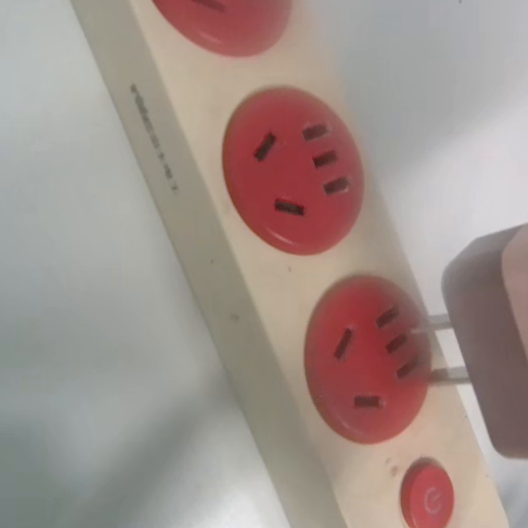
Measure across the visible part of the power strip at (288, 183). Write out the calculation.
Real span ≈ 5.0 cm
Edge pixels: (168, 233), (359, 154)
Span in the image = √((359 - 168)² + (233 - 154)²) = 207 px
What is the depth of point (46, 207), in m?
0.122
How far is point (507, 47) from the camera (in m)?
0.231
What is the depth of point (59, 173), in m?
0.125
